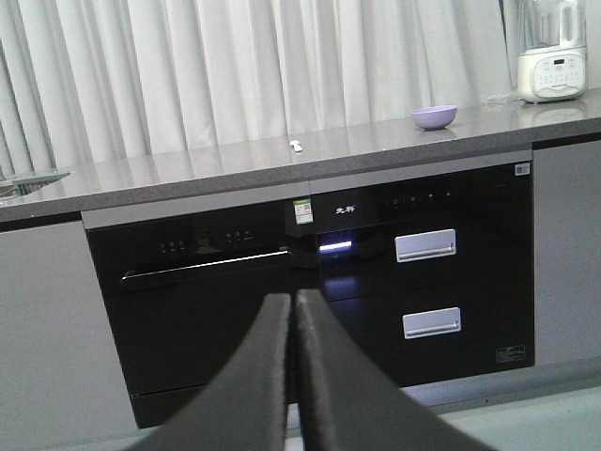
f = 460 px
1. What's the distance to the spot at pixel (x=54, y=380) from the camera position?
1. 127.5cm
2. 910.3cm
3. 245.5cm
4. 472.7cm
1
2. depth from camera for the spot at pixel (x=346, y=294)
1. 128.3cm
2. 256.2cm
1
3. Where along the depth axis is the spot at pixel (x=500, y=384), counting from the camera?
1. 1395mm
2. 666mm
1
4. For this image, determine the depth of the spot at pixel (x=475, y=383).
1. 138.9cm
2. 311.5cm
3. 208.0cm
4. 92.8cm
1
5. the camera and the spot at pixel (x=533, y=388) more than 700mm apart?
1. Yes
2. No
1
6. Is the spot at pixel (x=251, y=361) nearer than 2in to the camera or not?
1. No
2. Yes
1
